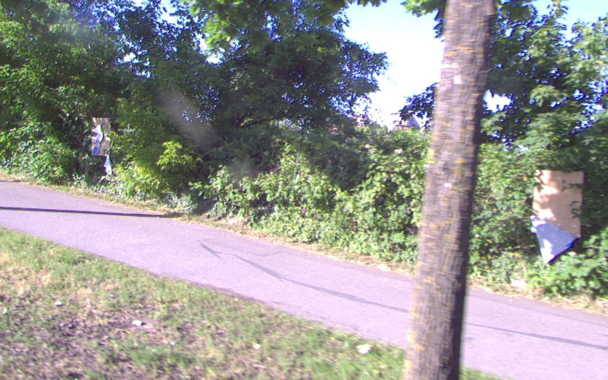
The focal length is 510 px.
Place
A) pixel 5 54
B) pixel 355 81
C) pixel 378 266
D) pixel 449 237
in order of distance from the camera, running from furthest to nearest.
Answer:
1. pixel 5 54
2. pixel 355 81
3. pixel 378 266
4. pixel 449 237

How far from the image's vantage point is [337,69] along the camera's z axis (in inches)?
433

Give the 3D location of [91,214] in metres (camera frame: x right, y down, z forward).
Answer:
(-3.91, 0.43, 9.36)

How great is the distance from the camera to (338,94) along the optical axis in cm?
1122

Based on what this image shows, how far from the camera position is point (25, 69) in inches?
526

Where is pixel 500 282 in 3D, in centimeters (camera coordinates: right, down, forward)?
(278, 126, 724)

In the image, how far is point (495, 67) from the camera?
103 inches

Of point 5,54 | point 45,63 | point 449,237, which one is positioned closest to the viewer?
point 449,237

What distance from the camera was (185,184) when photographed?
10.5 metres

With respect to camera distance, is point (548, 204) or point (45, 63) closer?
point (548, 204)

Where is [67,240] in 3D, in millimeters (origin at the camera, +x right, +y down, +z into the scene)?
(-3357, 695, 7233)

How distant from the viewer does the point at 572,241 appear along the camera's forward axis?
6939mm

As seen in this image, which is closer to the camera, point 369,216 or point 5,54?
point 369,216

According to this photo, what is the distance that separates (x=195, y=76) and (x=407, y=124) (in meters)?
4.48

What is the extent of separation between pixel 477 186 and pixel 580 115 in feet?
23.8

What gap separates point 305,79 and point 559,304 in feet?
23.6

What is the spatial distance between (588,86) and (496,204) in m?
2.43

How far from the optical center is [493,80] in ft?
8.64

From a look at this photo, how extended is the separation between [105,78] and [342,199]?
24.9 ft

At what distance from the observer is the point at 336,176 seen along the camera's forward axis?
882 cm

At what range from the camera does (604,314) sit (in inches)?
250

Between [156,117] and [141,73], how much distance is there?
1.75 metres

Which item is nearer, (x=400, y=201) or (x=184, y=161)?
(x=400, y=201)
